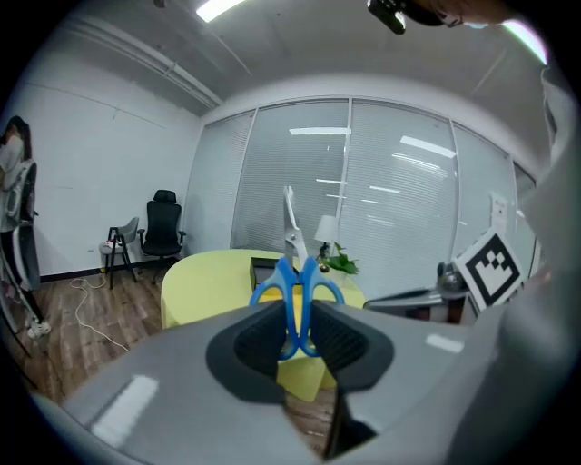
Find the depth of point (401, 173). 0.92 m
Tell me: point (290, 175) or point (224, 139), which is nearer the camera? point (290, 175)
Compare the depth of point (231, 212) and point (256, 273). Which is farther? point (231, 212)
how far apart point (401, 173) and point (224, 139) 2.08 m
Pick the nearer of point (297, 127) and point (227, 178). point (297, 127)
distance from point (256, 273) to point (227, 178)? 1.41 m
I need the actual distance from point (231, 212) to point (290, 175), not the on-screen one. 0.78 m
